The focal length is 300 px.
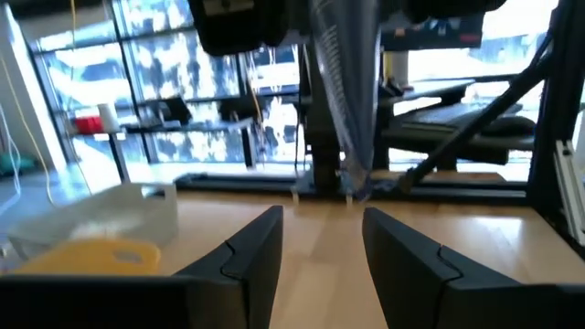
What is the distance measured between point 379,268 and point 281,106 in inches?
126.29

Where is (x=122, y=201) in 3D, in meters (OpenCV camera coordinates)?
(-0.311, 0.062, 0.530)

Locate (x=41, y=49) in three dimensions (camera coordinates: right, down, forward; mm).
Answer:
(-3338, -1546, 3851)

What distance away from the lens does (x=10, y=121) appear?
3.962m

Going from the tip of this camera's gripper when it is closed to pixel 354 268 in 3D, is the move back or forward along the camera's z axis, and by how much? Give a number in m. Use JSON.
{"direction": "forward", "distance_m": 0.268}

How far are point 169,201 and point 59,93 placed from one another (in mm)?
4823

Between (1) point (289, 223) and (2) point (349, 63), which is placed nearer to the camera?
(2) point (349, 63)

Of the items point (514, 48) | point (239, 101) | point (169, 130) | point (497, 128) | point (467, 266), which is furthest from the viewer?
point (514, 48)

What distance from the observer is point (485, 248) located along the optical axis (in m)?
0.393

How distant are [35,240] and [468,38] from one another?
1247 mm

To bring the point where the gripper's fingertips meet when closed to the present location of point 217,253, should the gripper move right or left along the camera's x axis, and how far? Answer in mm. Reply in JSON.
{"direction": "left", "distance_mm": 28}

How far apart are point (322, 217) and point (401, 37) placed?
76.1 centimetres

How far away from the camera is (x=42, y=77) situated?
4004mm

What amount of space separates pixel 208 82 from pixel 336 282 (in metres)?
3.518

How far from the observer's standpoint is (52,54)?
3.865m

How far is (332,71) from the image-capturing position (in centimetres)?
9.2

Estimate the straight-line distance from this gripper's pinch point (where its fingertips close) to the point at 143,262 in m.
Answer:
0.283

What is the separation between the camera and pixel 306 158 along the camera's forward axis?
1.926 ft

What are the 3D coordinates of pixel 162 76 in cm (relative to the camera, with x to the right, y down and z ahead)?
(-164.1, -112.3, 362.7)

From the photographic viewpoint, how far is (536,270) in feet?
1.133

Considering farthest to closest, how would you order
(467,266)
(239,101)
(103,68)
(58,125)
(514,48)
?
(58,125), (103,68), (514,48), (239,101), (467,266)

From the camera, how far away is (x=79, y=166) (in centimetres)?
412.2

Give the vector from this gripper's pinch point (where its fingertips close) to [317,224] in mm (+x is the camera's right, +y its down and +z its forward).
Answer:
(27, 76, 386)

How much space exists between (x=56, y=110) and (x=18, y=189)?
4.162 ft

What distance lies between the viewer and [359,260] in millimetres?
393

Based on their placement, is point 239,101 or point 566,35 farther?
point 239,101

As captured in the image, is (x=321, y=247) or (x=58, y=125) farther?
(x=58, y=125)
